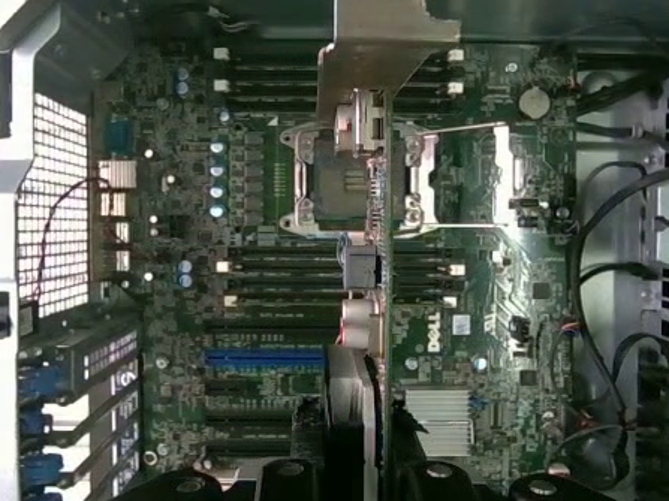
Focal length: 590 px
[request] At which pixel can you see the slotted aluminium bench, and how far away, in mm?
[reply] This photo doesn't show any slotted aluminium bench.
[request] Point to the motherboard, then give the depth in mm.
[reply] (255, 284), 384mm
